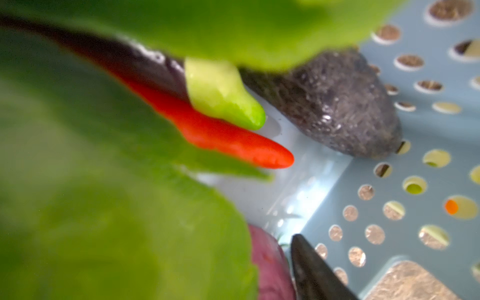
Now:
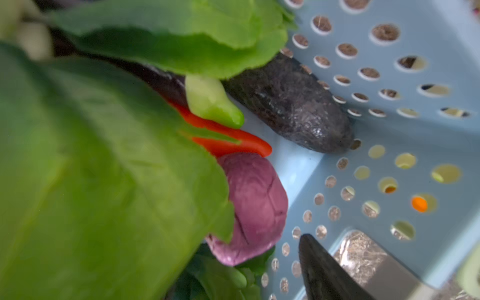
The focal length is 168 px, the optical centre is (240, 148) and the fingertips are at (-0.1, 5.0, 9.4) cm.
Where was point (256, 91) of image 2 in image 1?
[284, 78]
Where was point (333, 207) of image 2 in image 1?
[373, 225]
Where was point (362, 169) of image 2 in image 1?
[414, 180]
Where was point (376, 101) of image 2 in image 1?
[453, 93]
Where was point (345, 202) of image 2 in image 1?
[389, 222]
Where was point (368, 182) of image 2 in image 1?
[425, 198]
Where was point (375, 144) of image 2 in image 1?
[434, 148]
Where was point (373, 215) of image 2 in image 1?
[438, 246]
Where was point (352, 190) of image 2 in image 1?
[400, 207]
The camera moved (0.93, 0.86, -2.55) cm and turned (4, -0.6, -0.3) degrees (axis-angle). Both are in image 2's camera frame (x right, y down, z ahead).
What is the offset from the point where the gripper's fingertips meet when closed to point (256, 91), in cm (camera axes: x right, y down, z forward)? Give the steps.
Match in image 1: (284, 78)
Lens distortion: small
Corrected for the turn = (284, 78) rotated by (-4, 0.6, 0.3) degrees = (285, 91)
Disparity in x = 285 − 256 = 29 px
Pixels from centre = 285 − 240 = 45 px
Depth = (focal length × move right − pixels from centre × move ahead) ÷ disparity = (168 × 0.93 − 45 × (-2.55)) ÷ 29 = (156.24 − (-114.75)) ÷ 29 = 270.99 ÷ 29 = 9.3 cm
Right of the camera ≈ 0.9 cm
Down from the camera ≈ -3.0 cm
From the fingertips = (right, down, depth) − fingertips = (0.9, -3.0, 9.3) − (-0.1, 5.0, 9.4) = (1.0, -8.0, -0.1) cm
Is that point where the fingertips would close? no
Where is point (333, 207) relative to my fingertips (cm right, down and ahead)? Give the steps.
Match in image 1: (373, 225)
Lens distortion: small
Corrected for the turn = (373, 225) rotated by (-4, 0.6, 0.3) degrees = (380, 241)
Disparity in x = 380 − 333 = 47 px
Pixels from centre = 380 − 240 = 140 px
Depth = (focal length × move right − pixels from centre × move ahead) ÷ disparity = (168 × 0.93 − 140 × (-2.55)) ÷ 47 = (156.24 − (-357)) ÷ 47 = 513.24 ÷ 47 = 10.9 cm
Right of the camera ≈ 6.1 cm
Down from the camera ≈ 3.6 cm
From the fingertips = (right, down, depth) − fingertips = (6.1, 3.6, 10.9) − (-0.1, 5.0, 9.4) = (6.2, -1.4, 1.5) cm
Is that point where the fingertips would close? no
